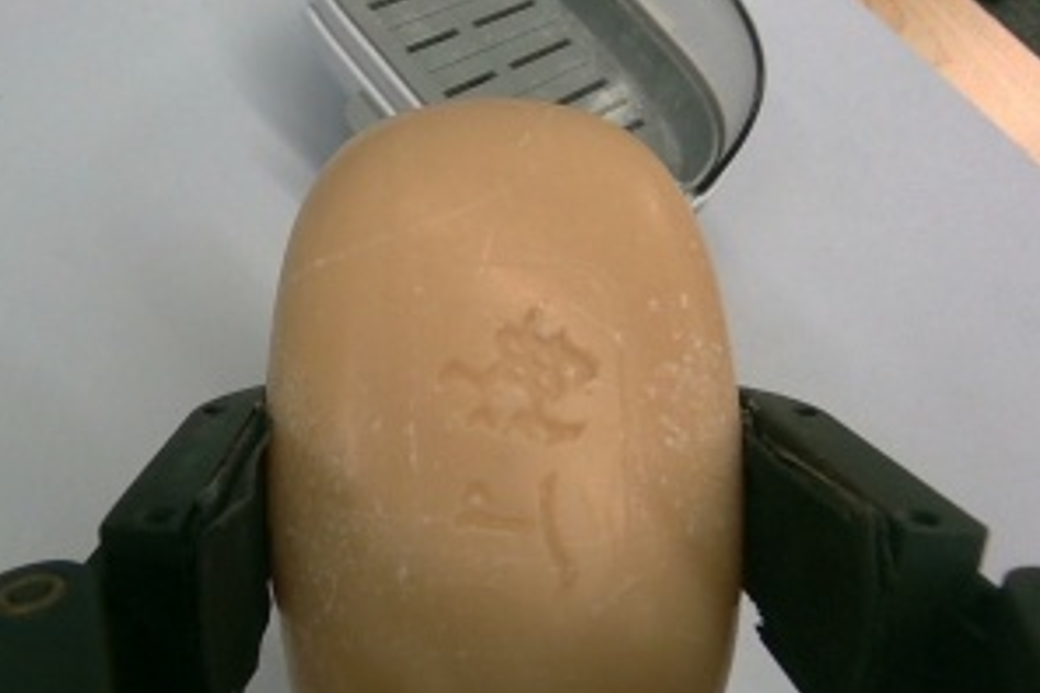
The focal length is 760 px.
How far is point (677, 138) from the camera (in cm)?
20.0
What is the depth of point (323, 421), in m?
0.076
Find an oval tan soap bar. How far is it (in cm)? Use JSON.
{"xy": [505, 463], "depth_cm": 7.1}
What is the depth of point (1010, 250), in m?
0.250
